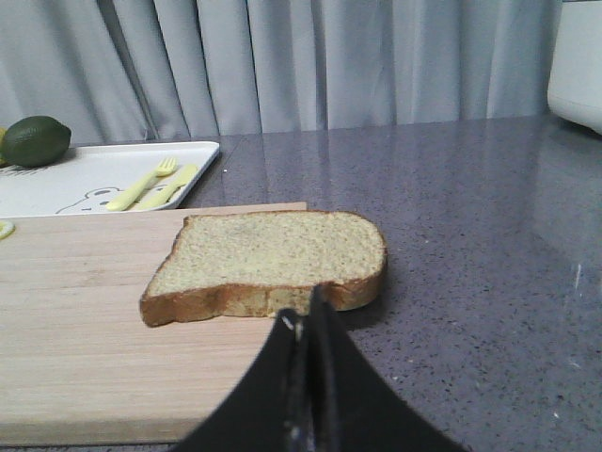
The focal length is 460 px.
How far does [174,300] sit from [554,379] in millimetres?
197

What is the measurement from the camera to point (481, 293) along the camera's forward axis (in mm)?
295

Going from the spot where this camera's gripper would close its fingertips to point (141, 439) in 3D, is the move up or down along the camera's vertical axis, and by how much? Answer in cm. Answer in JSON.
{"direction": "down", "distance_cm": 6.6}

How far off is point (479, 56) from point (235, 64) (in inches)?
14.72

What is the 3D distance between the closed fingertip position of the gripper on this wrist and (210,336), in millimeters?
146

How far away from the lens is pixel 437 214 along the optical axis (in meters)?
0.414

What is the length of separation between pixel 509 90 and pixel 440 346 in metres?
0.596

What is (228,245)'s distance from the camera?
1.009 feet

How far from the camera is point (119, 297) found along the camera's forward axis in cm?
29.2

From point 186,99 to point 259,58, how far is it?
0.135 meters

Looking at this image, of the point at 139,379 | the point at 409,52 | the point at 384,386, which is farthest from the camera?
the point at 409,52

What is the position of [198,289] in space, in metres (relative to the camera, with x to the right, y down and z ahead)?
(-0.056, 0.041, 0.258)

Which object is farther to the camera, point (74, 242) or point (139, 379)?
point (74, 242)

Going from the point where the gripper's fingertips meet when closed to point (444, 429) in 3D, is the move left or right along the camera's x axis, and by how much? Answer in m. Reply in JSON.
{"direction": "right", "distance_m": 0.060}

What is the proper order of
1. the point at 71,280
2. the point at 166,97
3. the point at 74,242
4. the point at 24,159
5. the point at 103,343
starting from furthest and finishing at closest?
the point at 166,97 → the point at 24,159 → the point at 74,242 → the point at 71,280 → the point at 103,343

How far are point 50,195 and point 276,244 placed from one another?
351 millimetres

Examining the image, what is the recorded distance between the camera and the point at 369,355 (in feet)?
0.817

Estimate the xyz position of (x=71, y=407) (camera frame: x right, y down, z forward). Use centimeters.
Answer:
(-10.1, 8.6, 20.9)

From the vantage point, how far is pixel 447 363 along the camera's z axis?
0.239 m

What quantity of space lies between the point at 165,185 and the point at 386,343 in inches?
14.06

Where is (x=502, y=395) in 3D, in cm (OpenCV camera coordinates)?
(9.6, 8.4, 21.8)

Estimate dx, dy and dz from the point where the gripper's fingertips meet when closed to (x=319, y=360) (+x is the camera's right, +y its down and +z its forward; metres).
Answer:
(0.001, -0.005, -0.029)

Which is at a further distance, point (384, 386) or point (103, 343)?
point (103, 343)

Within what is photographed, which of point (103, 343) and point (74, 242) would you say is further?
point (74, 242)

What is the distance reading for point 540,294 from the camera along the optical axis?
0.955 ft

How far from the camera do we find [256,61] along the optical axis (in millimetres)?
727

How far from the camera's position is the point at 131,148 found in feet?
2.221
